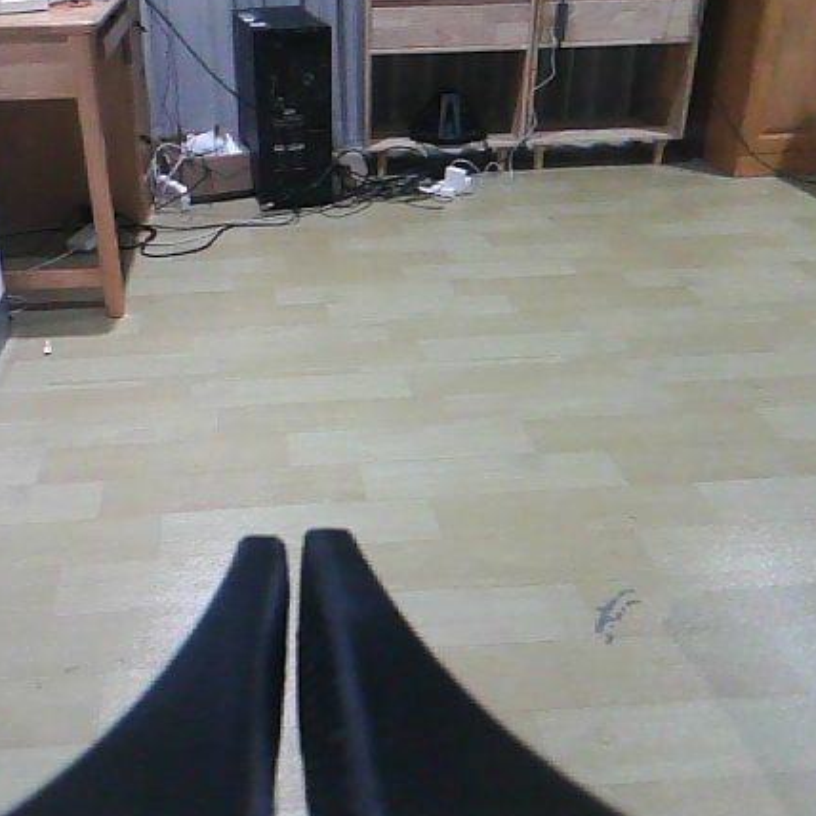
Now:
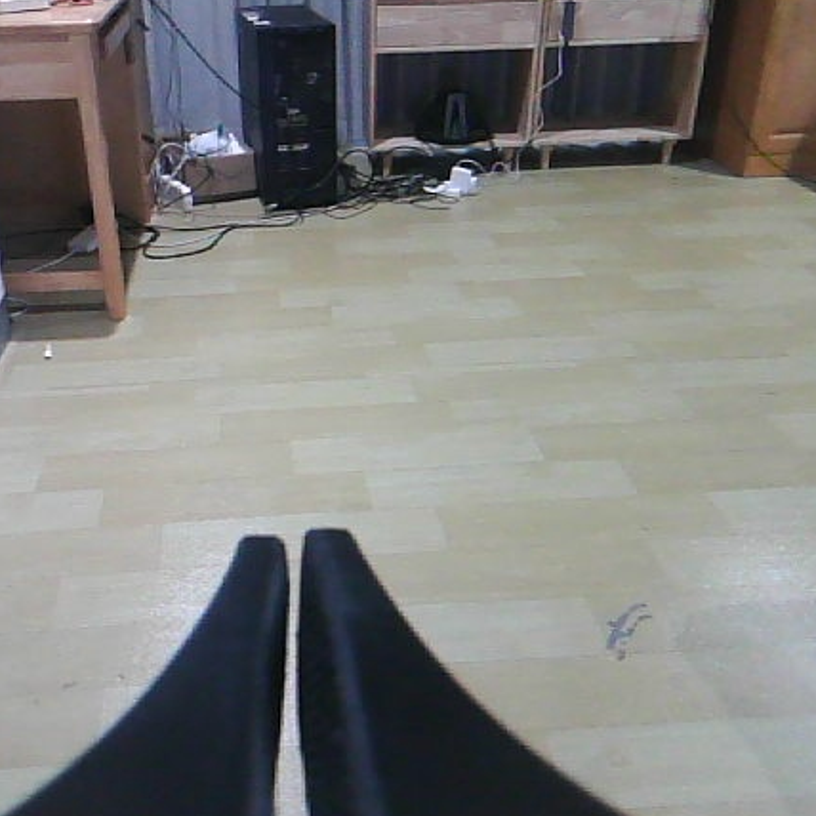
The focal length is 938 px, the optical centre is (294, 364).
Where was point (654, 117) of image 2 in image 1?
[646, 117]
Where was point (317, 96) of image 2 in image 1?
[313, 96]
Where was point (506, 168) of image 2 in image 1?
[500, 168]
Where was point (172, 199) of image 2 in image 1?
[169, 198]
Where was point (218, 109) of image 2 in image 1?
[215, 110]
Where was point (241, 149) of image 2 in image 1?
[237, 149]
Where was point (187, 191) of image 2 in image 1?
[184, 191]
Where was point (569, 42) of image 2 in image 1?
[561, 44]
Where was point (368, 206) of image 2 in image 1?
[364, 206]
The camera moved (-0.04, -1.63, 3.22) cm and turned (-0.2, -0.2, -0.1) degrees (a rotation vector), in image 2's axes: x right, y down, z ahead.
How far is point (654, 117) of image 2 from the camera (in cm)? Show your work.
Match in image 1: (646, 117)
Lens distortion: small
Corrected for the turn = (646, 117) rotated by (0.2, 0.2, 0.1) degrees = (651, 114)
Parallax in x = 651 − 654 = -3 px, too small to triangulate
Depth by eye ≈ 364.7 cm
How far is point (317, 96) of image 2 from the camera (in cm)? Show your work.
Match in image 1: (313, 96)
Lens distortion: small
Corrected for the turn = (313, 96) rotated by (0.2, 0.2, 0.1) degrees = (317, 92)
Parallax in y = 92 − 96 = -4 px, too small to triangulate
Depth by eye ≈ 300.9 cm
